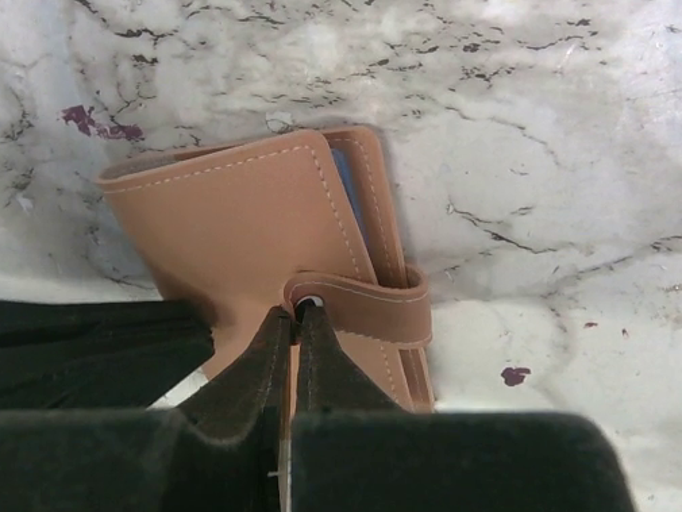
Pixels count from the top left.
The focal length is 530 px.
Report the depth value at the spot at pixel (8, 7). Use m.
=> 0.13 metres
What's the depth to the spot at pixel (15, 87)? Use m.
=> 0.15 metres
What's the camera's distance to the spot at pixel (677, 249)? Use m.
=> 0.13 metres
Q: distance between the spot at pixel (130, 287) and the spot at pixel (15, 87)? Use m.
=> 0.07 metres
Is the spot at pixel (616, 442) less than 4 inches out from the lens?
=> no
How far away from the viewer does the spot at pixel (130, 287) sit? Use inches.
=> 7 inches
